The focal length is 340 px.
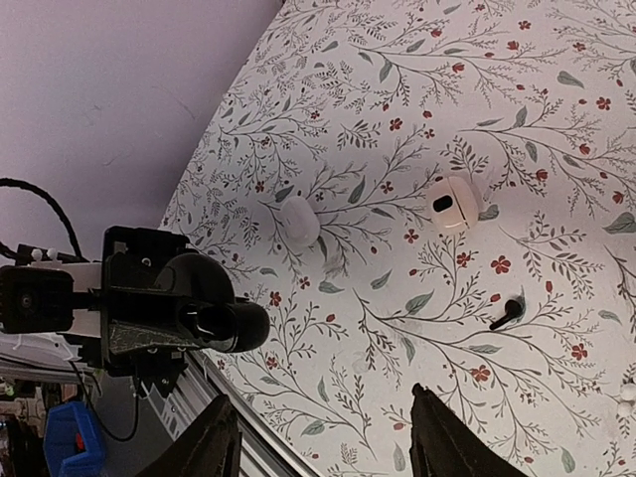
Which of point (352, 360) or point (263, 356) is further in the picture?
point (263, 356)

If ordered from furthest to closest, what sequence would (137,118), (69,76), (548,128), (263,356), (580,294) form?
(137,118), (69,76), (263,356), (548,128), (580,294)

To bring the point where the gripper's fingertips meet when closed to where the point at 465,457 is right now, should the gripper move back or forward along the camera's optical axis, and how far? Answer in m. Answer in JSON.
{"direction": "back", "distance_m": 0.036}

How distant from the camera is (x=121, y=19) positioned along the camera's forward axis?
462mm

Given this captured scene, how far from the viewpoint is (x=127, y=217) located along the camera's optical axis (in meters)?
0.635

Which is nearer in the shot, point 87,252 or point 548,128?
point 548,128

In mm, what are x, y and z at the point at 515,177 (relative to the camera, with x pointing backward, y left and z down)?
(-278, -184, -55)

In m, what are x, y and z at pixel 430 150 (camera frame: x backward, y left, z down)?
(-0.336, -0.117, -0.090)

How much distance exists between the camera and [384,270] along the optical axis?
332 mm

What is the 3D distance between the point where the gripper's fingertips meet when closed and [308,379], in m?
0.272

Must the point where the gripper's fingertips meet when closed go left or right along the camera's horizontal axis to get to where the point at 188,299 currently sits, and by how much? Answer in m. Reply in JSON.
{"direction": "left", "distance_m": 0.053}

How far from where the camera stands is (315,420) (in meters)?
0.326

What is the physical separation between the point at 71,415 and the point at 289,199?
0.787 metres

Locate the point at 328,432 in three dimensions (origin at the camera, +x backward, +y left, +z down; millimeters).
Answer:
(-314, -10, 205)

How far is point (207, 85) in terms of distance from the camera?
25.51 inches

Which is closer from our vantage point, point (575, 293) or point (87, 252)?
point (575, 293)

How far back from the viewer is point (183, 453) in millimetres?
61

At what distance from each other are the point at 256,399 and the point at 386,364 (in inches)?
6.90

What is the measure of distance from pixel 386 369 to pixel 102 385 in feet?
2.239

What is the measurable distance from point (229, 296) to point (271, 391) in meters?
0.288

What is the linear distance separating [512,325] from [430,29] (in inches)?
14.65

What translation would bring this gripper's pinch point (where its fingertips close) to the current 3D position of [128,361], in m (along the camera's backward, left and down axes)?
(-0.091, 0.123, 0.028)

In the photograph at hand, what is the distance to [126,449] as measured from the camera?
0.517m

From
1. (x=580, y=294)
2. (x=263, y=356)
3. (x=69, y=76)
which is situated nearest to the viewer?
(x=580, y=294)

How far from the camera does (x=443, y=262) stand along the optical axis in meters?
0.299

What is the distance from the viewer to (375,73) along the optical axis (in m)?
0.408

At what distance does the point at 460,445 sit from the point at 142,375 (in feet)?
0.684
